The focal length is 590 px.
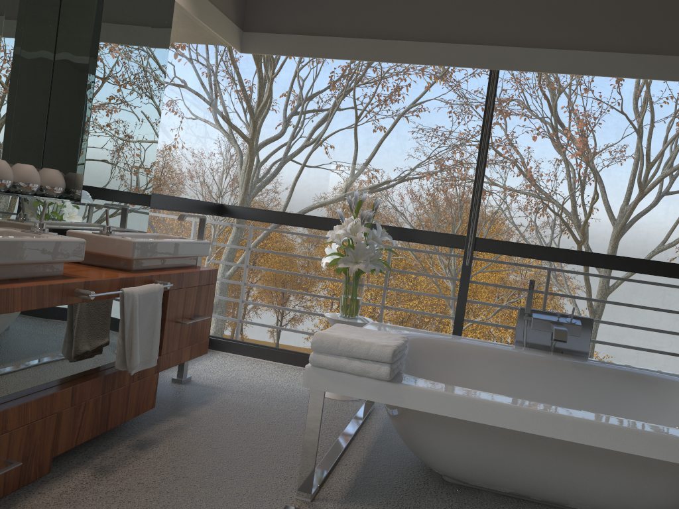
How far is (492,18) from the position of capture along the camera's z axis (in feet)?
12.6

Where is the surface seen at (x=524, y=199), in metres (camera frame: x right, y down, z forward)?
(1.74, -0.46, 5.51)

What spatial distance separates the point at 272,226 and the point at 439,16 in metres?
13.7

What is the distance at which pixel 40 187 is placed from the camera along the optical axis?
8.68ft

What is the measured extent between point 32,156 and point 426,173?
1227 centimetres

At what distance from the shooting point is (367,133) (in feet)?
20.2

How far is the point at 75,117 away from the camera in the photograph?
2777 mm

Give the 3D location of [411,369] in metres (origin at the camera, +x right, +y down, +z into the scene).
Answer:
(0.38, 0.63, 3.07)

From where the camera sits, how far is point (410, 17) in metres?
3.97

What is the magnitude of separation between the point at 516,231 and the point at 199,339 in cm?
341

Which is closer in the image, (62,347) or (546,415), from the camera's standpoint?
(546,415)

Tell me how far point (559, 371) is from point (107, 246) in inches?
90.8

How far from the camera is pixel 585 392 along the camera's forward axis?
2.99 meters

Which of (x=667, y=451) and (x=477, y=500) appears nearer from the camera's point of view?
(x=667, y=451)

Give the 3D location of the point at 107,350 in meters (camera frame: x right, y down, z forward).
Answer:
(-0.97, 0.43, 2.46)

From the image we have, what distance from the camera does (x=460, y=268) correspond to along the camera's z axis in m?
36.1

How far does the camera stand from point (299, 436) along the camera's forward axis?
285 centimetres

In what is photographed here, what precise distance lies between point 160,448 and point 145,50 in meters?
2.01

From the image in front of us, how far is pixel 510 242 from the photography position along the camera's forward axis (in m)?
3.86

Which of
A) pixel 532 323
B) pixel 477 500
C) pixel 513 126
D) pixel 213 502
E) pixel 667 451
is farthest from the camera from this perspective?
pixel 513 126

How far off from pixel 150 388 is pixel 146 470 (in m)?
0.54

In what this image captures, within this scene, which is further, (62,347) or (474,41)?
(474,41)

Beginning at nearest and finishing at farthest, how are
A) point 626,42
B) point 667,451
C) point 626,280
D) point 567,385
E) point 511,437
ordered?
point 667,451
point 511,437
point 567,385
point 626,42
point 626,280
